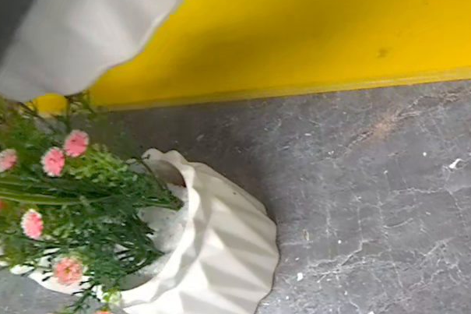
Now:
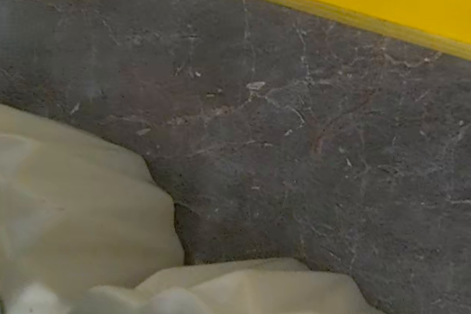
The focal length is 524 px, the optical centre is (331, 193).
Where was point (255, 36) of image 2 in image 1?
[198, 119]
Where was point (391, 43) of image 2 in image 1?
[250, 102]
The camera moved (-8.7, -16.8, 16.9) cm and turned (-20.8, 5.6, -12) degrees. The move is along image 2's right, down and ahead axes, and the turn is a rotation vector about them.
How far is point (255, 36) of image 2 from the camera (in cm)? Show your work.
Match in image 1: (198, 119)
Lens distortion: small, but non-square pixels can throw off triangulation
Estimated depth: about 18.4 cm
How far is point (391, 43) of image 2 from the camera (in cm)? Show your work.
Match in image 1: (250, 102)
Lens distortion: small, but non-square pixels can throw off triangulation
Estimated depth: about 16.9 cm
